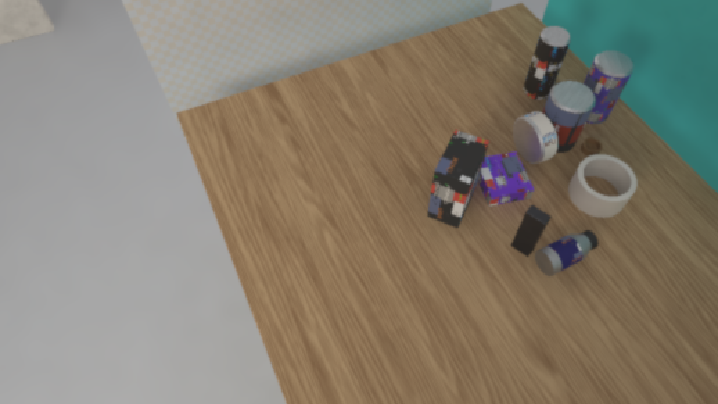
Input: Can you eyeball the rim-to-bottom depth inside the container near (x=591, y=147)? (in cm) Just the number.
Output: 1.0
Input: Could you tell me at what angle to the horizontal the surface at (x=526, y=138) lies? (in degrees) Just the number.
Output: 90
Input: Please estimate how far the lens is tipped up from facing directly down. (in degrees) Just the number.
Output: 34
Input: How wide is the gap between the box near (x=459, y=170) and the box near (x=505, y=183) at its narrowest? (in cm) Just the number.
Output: 0.9
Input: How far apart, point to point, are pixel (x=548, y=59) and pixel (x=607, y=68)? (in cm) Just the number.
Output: 10.0
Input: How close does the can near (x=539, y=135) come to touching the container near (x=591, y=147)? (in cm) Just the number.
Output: 7.2
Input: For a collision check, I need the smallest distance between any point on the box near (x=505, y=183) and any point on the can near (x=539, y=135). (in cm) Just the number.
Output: 1.7
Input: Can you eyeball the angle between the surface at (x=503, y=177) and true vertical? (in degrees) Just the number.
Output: 90
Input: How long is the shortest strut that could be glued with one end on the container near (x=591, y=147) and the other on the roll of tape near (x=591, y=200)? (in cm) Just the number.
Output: 3.3
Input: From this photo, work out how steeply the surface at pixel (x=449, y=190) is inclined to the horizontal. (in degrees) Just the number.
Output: 90
